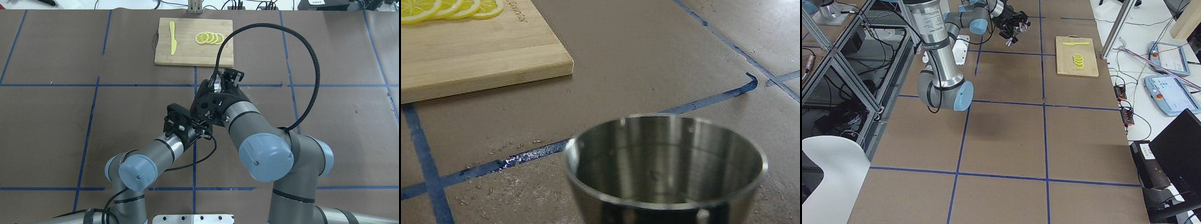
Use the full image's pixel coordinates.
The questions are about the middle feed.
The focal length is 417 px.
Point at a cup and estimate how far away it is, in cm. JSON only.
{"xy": [666, 185], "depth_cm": 13.6}
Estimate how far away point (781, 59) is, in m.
0.561
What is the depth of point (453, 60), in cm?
39.5
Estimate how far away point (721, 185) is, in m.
0.129
